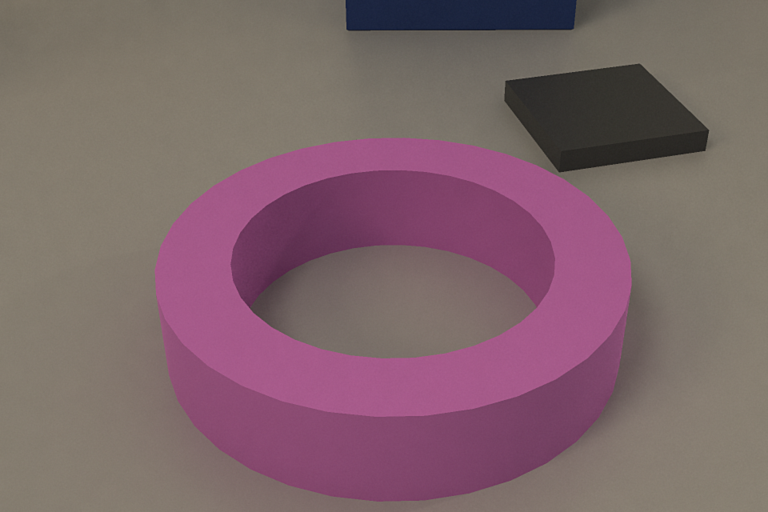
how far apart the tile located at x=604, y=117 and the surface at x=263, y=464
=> About 17.4 cm apart.
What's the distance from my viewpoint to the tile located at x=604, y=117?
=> Roughly 34.9 cm.
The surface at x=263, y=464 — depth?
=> Close to 23.3 cm.
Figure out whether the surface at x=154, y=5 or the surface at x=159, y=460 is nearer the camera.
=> The surface at x=159, y=460, by the look of it.
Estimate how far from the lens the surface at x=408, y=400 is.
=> 21.9 cm from the camera.
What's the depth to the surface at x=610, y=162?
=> Looks like 33.9 cm.
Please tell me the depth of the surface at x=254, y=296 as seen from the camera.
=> I'd estimate 28.4 cm.
